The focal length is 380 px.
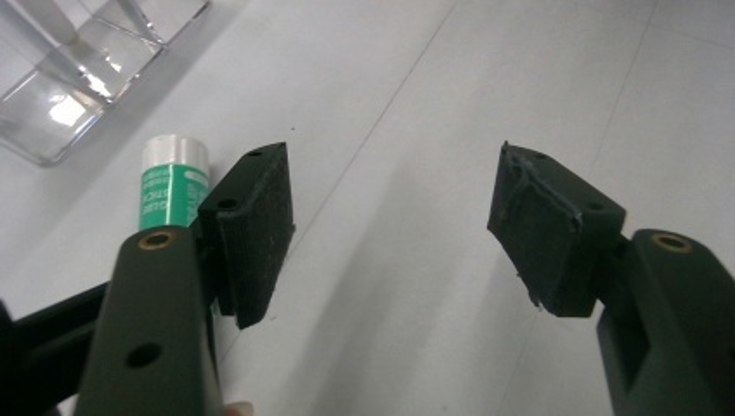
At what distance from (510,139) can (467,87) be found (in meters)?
0.03

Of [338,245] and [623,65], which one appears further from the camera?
[623,65]

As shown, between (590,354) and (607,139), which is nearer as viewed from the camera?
(590,354)

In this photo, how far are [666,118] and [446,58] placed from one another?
0.10 metres

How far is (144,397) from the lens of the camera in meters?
0.04

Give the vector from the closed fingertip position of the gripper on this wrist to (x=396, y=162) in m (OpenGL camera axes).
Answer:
(0.008, 0.015, -0.057)

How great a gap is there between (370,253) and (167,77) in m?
0.14

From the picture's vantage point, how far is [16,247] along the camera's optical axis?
0.525 feet

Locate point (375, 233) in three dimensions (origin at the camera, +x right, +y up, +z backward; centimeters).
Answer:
(0.3, -1.0, -15.2)

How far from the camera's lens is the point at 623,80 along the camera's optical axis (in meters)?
0.17

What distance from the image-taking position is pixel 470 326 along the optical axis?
13.5 centimetres

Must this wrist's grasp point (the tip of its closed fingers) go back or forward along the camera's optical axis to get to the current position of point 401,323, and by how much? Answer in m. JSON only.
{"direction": "forward", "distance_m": 0.029}

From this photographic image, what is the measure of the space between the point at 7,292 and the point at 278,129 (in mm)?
128

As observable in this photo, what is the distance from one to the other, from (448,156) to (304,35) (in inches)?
4.10

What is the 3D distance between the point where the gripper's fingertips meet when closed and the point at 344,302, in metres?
0.05

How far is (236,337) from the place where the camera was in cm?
13.9

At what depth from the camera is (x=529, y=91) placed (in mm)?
176

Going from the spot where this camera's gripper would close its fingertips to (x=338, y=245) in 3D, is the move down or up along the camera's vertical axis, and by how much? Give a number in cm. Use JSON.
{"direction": "down", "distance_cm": 1.9}

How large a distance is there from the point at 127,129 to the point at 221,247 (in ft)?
0.48

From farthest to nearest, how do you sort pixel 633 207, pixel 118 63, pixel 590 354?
pixel 118 63 → pixel 633 207 → pixel 590 354

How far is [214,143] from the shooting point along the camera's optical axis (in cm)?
17.5

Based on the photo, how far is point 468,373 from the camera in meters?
0.13

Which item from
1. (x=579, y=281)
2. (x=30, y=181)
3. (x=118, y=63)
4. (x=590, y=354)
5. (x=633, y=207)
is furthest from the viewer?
(x=118, y=63)

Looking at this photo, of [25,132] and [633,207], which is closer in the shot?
[633,207]

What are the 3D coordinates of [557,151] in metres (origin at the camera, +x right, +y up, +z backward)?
(0.082, 0.024, -0.162)

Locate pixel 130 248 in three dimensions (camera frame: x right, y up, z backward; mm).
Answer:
(-44, -7, -69)

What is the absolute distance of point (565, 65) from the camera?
180 mm
